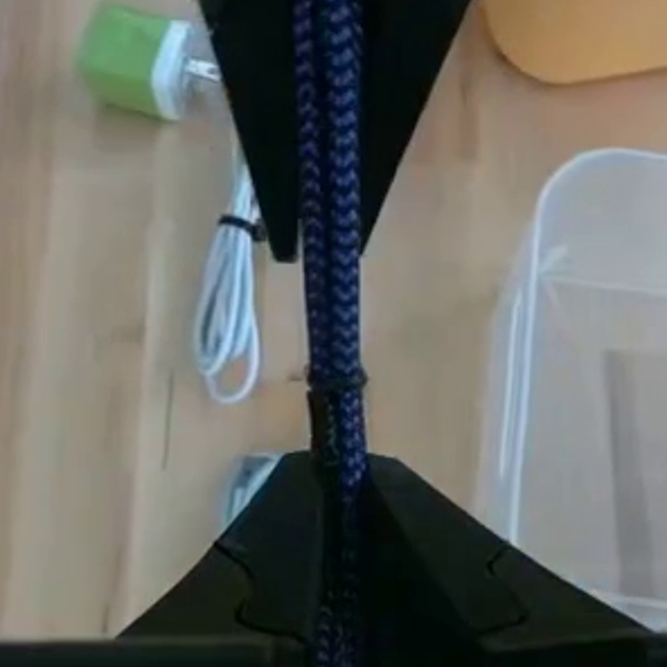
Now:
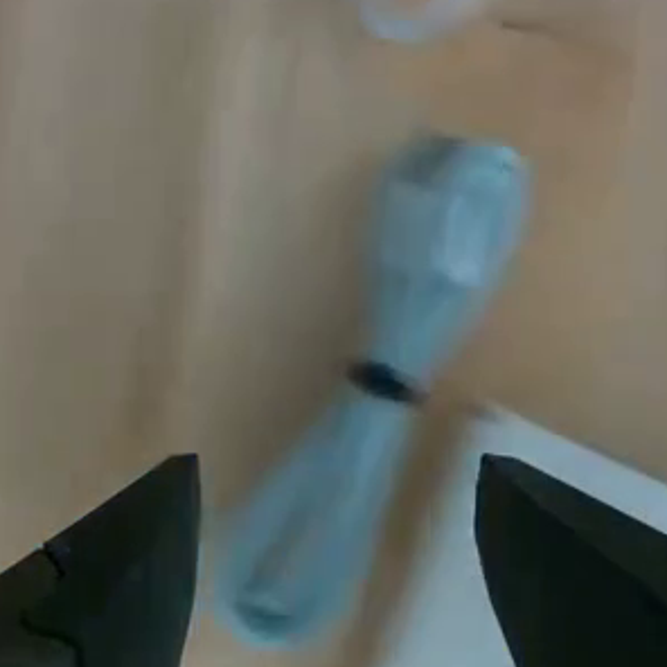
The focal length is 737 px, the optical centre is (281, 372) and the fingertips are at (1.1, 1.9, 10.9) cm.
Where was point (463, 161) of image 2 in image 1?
[257, 474]
